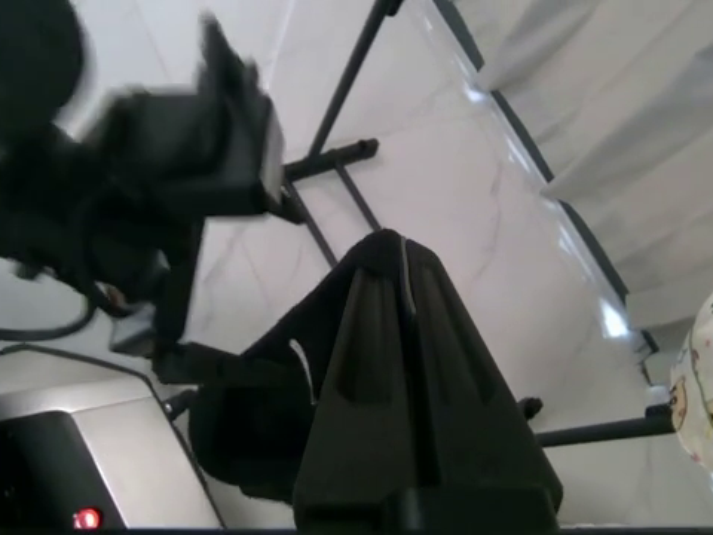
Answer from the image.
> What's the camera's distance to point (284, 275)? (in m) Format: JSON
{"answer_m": 0.997}
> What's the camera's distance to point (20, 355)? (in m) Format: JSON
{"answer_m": 0.567}
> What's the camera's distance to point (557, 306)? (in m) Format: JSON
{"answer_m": 1.236}
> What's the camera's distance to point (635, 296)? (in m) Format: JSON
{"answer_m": 1.264}
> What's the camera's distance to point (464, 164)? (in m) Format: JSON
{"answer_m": 1.313}
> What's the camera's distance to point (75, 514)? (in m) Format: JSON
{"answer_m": 0.518}
